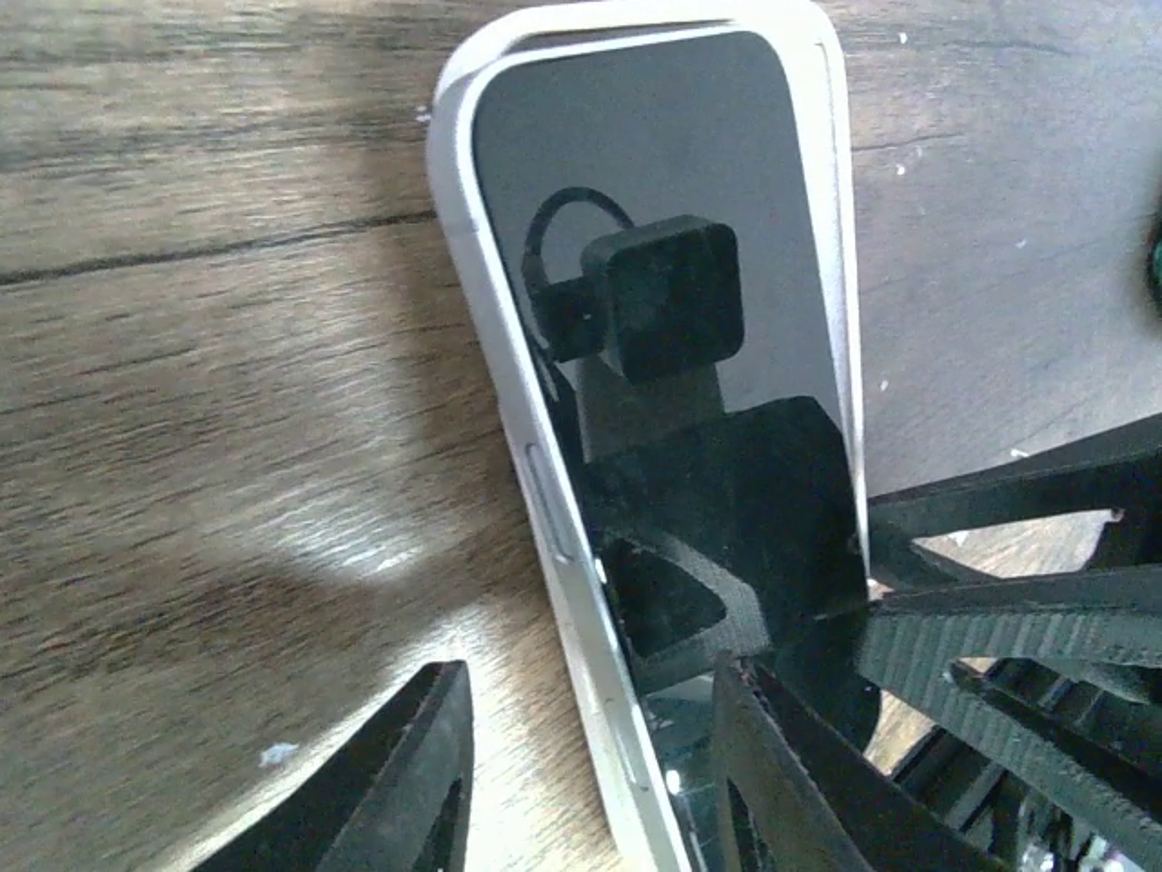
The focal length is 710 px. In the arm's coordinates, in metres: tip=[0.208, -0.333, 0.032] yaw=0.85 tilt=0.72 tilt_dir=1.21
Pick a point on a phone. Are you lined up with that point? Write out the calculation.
Phone: pixel (670, 291)
Spot straight below the gripper: (496, 637)
Gap right in the image ≈ 0.020 m
Gap up in the image ≈ 0.054 m
Image right, in the arm's axes = (cos(yaw), sin(yaw)) = (cos(0.85), sin(0.85)) = (0.660, 0.751)
Image up, in the arm's axes = (-sin(yaw), cos(yaw)) = (-0.751, 0.660)
Move = gap right × image right + gap up × image up = 0.020 × (0.660, 0.751) + 0.054 × (-0.751, 0.660) = (-0.027, 0.051) m
Target = tip + move = (0.208, -0.333) + (-0.027, 0.051) = (0.181, -0.282) m
Distance to move = √((-0.027)² + 0.051²) = 0.058 m
Lined up (within 0.02 m)? 0.058 ≥ 0.02, so no
